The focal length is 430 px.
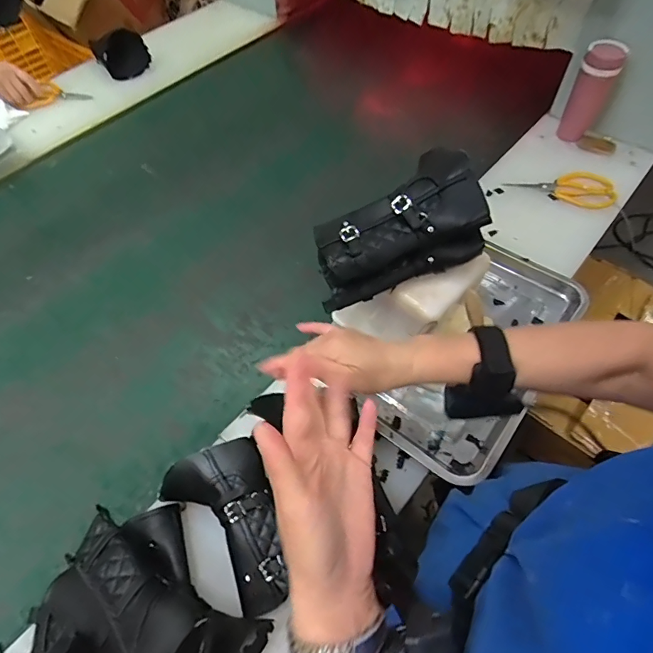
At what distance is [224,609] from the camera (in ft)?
1.54

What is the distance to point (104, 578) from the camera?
1.367 ft

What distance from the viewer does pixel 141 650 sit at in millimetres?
360

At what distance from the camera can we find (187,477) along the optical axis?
0.52 m

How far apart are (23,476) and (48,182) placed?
673 mm

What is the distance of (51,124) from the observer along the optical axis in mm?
1038

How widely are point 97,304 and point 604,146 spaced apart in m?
1.11

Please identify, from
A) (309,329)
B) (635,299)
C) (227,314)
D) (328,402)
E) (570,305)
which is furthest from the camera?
(635,299)

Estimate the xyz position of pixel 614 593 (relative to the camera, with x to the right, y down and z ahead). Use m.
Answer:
(0.131, 0.122, 0.196)

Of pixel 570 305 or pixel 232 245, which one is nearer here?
pixel 570 305

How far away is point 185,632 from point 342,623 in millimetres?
192

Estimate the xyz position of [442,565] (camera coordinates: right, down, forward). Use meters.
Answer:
(0.107, 0.219, 0.395)

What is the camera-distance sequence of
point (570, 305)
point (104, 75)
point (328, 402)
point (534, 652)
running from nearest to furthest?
1. point (534, 652)
2. point (328, 402)
3. point (570, 305)
4. point (104, 75)

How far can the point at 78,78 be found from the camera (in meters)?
1.13

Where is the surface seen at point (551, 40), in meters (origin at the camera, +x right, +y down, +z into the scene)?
(0.503, -0.638, 0.963)

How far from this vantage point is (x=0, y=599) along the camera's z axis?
0.54 m

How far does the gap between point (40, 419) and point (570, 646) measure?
0.72 metres

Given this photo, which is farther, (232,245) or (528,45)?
(528,45)

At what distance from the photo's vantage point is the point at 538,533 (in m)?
0.28

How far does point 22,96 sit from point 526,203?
3.978 ft

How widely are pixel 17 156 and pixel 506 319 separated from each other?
1.09 metres

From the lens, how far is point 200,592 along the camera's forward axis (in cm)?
49.1

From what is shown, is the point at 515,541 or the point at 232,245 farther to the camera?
the point at 232,245
